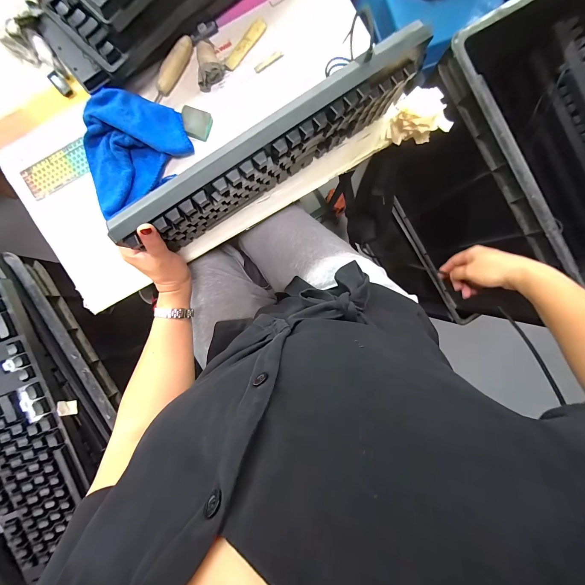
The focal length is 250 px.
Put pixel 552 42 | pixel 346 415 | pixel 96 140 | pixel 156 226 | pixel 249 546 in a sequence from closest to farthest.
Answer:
pixel 249 546
pixel 346 415
pixel 156 226
pixel 96 140
pixel 552 42

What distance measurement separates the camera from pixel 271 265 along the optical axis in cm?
48.2

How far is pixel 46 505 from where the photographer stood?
0.353m

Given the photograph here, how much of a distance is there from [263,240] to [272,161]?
169mm

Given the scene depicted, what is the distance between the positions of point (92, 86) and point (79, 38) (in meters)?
0.052

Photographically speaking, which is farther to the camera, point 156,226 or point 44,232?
point 44,232

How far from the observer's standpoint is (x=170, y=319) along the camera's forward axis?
362mm

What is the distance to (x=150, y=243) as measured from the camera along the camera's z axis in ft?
0.986

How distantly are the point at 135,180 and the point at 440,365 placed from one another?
0.486 m

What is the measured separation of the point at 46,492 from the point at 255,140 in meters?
0.558

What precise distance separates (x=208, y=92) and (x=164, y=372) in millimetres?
450

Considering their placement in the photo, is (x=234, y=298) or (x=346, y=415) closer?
(x=346, y=415)

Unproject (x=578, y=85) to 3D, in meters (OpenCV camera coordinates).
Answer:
(0.538, -0.388, 0.467)

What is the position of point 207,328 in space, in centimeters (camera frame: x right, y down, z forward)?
(-15.6, 6.5, 45.7)

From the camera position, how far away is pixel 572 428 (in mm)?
153

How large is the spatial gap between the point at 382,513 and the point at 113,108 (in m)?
0.552

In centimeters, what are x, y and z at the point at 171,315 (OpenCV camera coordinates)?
(-17.7, 3.4, 36.3)

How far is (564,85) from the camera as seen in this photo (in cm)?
48.1

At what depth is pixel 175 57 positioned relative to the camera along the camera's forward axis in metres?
0.389

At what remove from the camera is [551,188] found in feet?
1.943

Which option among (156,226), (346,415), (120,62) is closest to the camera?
(346,415)

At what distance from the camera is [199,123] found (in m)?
0.400

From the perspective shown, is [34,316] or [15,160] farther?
[15,160]
